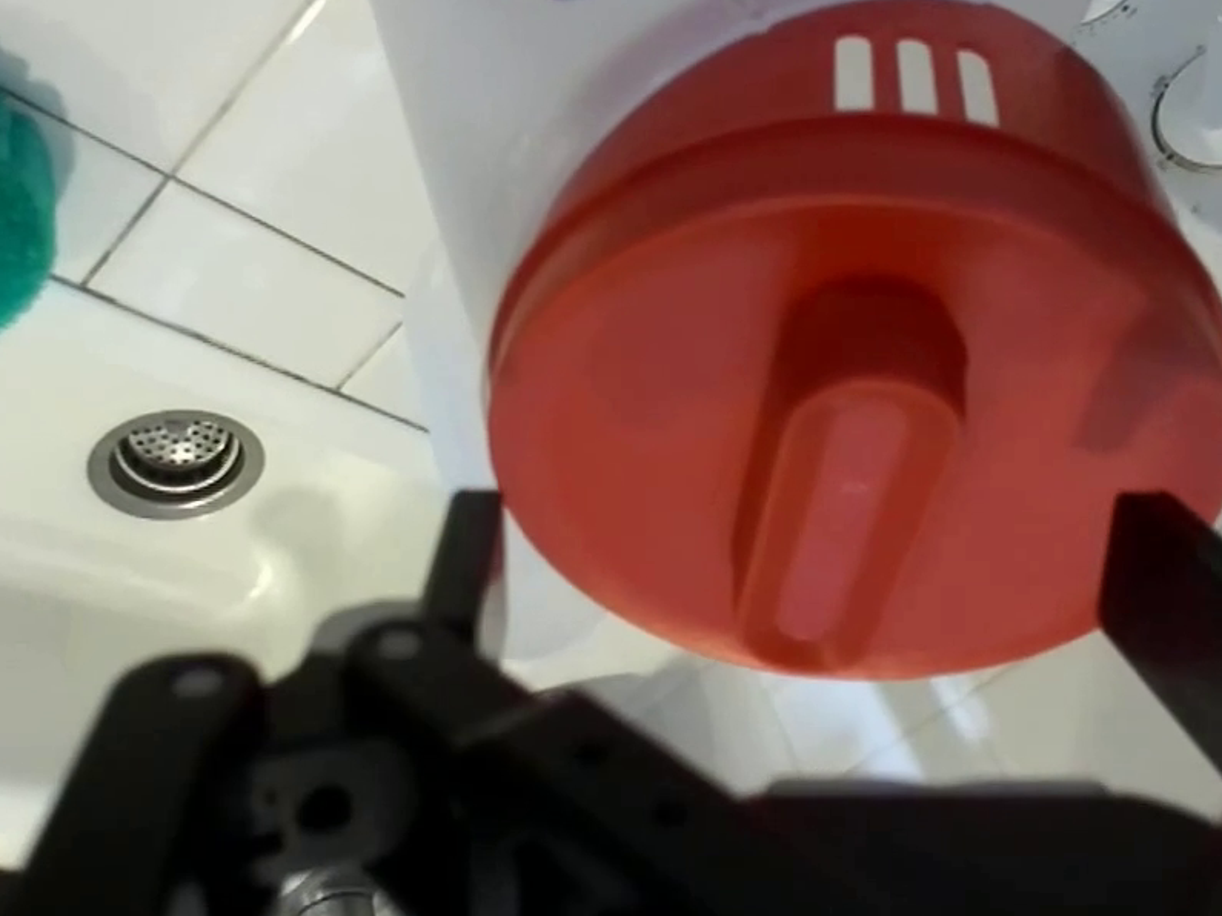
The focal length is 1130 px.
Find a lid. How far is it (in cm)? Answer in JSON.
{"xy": [866, 341], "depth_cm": 15.5}
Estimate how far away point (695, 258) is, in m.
0.159
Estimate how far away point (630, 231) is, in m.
0.162
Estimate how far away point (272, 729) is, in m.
0.110
